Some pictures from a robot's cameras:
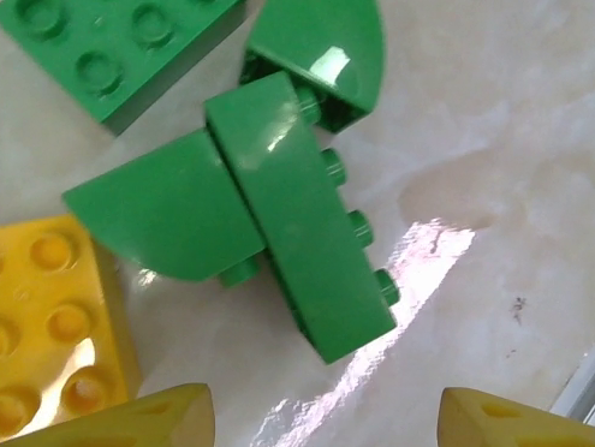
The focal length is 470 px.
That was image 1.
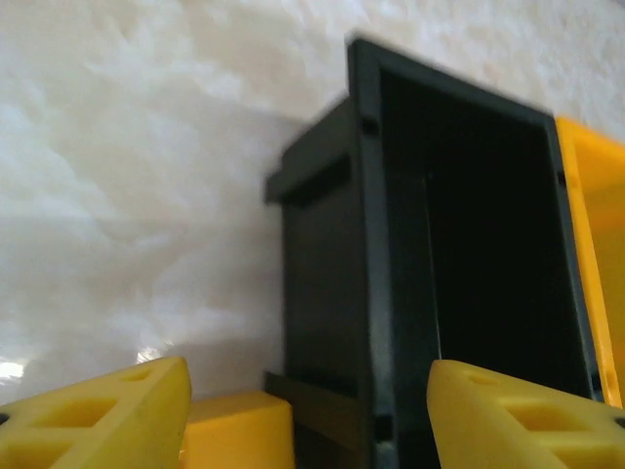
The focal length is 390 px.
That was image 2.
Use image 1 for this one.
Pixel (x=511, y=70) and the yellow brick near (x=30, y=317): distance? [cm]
15.0
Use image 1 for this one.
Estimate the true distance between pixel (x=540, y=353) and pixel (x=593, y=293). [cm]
2.8
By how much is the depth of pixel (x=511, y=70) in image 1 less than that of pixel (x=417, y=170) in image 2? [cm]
7.6
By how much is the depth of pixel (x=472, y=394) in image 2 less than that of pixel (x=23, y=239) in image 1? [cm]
3.3
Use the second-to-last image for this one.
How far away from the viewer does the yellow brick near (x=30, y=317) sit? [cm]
10.5
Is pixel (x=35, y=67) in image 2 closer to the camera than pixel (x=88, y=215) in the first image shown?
no
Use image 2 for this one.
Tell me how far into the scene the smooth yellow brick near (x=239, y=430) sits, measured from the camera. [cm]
13.4
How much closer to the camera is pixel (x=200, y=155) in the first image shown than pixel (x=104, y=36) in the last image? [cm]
6.6
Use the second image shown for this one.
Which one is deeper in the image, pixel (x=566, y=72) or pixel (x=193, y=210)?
pixel (x=566, y=72)
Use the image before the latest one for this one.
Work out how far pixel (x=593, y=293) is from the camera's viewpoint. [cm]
15.4
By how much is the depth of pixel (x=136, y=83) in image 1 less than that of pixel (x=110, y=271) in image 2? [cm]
4.1
